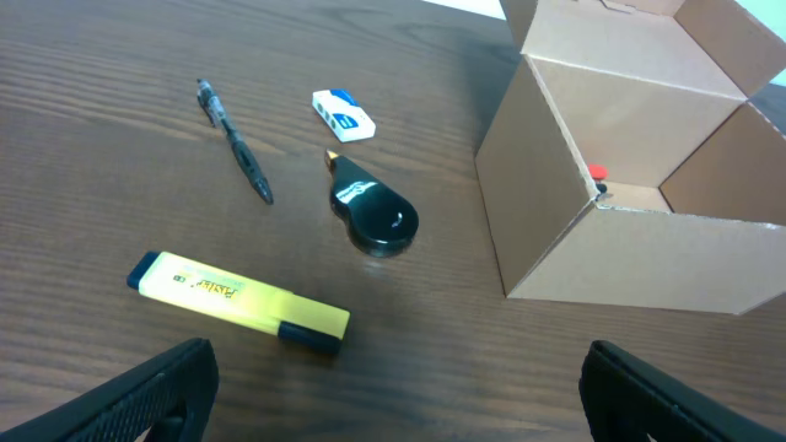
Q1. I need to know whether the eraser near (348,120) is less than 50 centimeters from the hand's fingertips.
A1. yep

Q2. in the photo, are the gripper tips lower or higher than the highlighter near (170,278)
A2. lower

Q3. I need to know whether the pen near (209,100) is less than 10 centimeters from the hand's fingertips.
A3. nope

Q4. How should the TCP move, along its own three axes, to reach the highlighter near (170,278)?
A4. 11.7 centimeters to the left; 4.5 centimeters down; 10.1 centimeters forward

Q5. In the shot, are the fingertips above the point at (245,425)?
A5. yep

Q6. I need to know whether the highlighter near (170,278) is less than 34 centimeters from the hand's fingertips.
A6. yep

